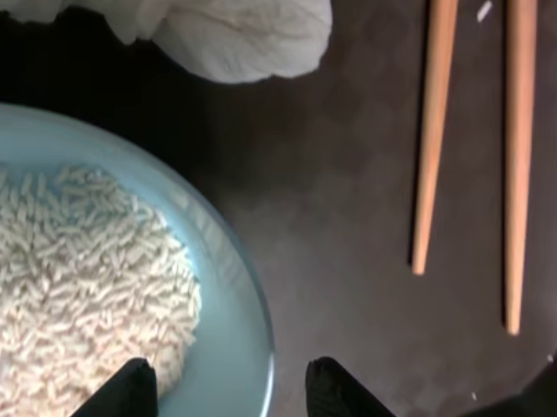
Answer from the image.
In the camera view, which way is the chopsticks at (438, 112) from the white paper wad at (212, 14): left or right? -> Right
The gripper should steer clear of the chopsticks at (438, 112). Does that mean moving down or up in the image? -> Down
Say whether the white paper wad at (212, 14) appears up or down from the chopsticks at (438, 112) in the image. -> Up
